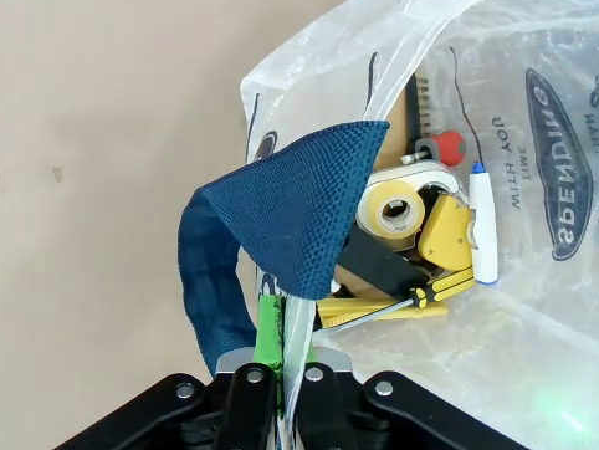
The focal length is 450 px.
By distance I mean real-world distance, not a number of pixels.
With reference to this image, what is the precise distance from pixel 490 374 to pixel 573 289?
0.064 meters

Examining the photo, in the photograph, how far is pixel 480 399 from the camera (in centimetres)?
20.7

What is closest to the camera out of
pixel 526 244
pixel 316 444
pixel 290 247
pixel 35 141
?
pixel 316 444

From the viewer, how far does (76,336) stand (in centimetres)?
35.2

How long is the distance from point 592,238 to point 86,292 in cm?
36.9

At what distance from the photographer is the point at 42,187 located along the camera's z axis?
13.23 inches

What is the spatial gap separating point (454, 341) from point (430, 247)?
56 mm

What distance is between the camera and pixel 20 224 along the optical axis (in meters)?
0.334

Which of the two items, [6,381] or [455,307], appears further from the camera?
[6,381]

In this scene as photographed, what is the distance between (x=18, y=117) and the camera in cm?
32.5

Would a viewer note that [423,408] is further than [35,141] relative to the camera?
No

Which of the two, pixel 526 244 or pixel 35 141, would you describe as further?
pixel 35 141

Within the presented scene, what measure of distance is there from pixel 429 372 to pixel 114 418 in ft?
0.596

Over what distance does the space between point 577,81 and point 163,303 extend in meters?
0.341

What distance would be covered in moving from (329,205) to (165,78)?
0.990 ft

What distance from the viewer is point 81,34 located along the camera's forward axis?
0.330m

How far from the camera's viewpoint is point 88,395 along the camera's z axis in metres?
0.358

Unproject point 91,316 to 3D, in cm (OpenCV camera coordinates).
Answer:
(-18.0, 7.8, 35.4)

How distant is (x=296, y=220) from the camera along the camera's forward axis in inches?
4.23

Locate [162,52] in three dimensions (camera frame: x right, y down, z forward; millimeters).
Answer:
(-116, -145, 348)

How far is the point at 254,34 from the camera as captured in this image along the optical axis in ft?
1.190

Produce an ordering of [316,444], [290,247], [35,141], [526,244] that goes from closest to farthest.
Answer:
[316,444]
[290,247]
[526,244]
[35,141]

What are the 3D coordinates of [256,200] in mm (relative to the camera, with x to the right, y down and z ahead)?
(-12, -7, 123)
